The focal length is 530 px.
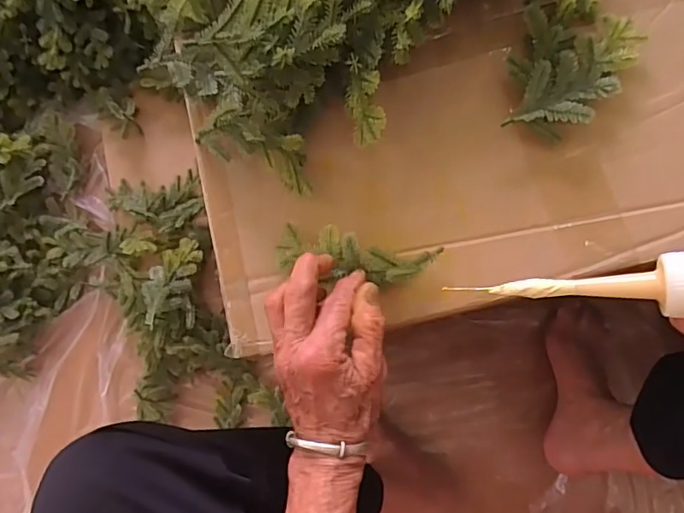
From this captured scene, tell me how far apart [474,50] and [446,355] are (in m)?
0.391

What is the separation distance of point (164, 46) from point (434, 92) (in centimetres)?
22.3

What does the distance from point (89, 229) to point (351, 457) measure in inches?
22.83

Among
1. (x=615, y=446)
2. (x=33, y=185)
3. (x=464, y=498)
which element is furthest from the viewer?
(x=33, y=185)

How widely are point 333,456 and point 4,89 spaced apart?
28.99 inches

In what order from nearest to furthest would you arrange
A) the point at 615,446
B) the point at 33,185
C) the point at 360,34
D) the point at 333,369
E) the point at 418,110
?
the point at 333,369 < the point at 360,34 < the point at 418,110 < the point at 615,446 < the point at 33,185

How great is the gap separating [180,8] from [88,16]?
0.433m

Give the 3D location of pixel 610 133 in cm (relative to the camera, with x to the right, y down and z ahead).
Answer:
(20.7, -9.5, 40.9)

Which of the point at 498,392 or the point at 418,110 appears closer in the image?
the point at 418,110

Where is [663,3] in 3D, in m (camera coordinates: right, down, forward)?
(0.252, -0.198, 0.415)

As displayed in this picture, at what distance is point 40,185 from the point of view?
2.494 feet

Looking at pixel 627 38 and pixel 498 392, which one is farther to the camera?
pixel 498 392

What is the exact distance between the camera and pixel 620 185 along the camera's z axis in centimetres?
40.2

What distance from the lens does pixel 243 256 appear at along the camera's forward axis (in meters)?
0.429

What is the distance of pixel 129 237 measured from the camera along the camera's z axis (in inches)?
28.18

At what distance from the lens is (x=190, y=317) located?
2.228ft

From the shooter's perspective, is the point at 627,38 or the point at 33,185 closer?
the point at 627,38

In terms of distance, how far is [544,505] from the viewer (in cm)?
65.1

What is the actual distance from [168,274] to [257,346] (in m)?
0.297

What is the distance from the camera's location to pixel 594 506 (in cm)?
64.3

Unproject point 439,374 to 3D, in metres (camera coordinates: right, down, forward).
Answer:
(0.127, 0.153, 0.690)

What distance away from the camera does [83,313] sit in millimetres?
756

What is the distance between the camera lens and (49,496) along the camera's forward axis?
0.359 metres
